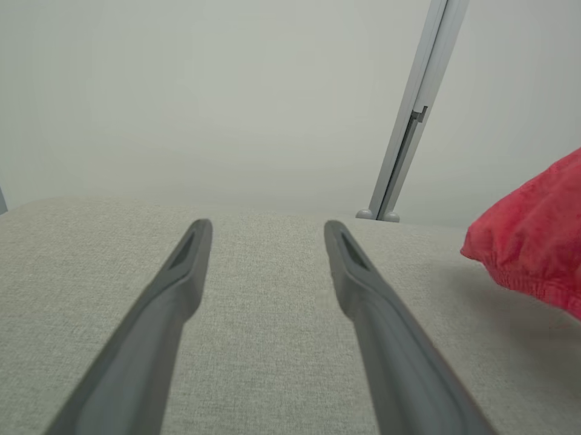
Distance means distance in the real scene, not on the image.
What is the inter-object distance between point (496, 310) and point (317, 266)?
181 millimetres

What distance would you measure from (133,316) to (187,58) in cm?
63.5

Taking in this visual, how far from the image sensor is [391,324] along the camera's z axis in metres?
0.069

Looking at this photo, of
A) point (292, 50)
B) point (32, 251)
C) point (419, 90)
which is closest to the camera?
point (32, 251)

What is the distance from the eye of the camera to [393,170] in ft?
2.366

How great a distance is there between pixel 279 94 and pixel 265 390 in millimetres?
558

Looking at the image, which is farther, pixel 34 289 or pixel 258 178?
pixel 258 178

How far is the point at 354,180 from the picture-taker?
2.361 feet

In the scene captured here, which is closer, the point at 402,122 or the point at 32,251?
the point at 32,251

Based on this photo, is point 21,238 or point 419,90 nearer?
point 21,238

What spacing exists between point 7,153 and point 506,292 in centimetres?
100.4

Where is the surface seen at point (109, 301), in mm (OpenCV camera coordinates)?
(-156, 72, 246)

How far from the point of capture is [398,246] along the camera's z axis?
0.389 metres

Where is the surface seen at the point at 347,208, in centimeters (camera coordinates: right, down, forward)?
(14.5, -2.4, 75.5)

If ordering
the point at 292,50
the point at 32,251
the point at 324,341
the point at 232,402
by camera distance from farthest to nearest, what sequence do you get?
the point at 292,50, the point at 32,251, the point at 324,341, the point at 232,402

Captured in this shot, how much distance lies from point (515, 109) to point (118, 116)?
2.844ft

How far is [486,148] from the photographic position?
26.86 inches

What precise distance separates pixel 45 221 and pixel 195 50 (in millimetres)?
420

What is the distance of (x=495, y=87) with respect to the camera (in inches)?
24.20

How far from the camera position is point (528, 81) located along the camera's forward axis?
0.608 m

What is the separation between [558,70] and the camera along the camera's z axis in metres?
0.596

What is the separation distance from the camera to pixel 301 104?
62.6 centimetres

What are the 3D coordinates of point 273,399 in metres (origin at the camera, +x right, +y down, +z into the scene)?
(-0.011, 0.121, 0.197)
